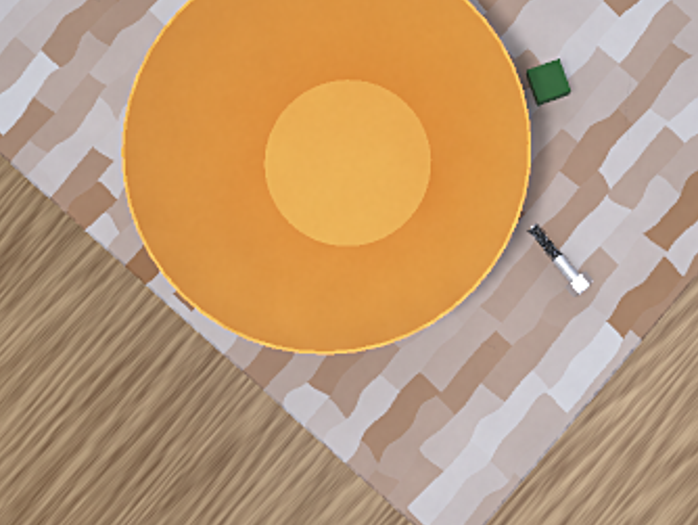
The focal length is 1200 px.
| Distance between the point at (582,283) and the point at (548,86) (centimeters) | 13.4 cm |
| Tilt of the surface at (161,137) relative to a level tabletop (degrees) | 63 degrees |
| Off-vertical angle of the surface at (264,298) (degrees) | 28 degrees |
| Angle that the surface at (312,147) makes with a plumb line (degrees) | 90 degrees |
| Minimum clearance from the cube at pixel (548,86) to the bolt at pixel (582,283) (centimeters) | 8.0 cm |
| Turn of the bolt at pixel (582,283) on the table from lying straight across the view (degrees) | 51 degrees |
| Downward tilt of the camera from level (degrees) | 84 degrees |
